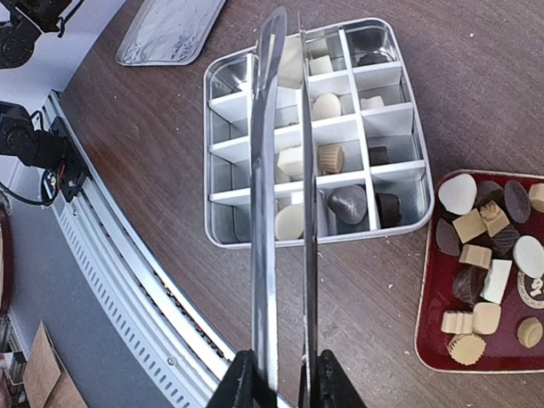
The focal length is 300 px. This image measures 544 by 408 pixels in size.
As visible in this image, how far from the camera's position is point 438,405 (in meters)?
0.205

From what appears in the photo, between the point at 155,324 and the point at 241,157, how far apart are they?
22.5cm

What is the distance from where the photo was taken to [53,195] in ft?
1.346

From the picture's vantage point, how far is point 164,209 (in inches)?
13.50

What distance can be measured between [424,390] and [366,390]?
5.4 cm

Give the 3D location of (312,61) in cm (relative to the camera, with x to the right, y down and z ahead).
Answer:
(3.9, -13.7, 26.8)

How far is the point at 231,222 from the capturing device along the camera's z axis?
0.938 feet

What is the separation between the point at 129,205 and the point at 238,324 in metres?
0.209

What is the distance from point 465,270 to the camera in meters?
0.201

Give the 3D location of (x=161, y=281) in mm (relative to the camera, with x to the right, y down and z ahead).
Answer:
(-132, 92, 337)

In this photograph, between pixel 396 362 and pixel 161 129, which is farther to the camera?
pixel 161 129

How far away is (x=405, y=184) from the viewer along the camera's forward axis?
0.785ft

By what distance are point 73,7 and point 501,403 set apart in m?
0.744

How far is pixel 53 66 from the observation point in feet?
1.573

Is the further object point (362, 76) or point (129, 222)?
point (129, 222)

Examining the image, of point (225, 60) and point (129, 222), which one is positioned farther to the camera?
point (129, 222)

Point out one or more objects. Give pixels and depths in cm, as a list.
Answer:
- red tray [426, 293]: 21.7 cm
- divided box [224, 223]: 27.6 cm

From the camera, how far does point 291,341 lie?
0.267 meters
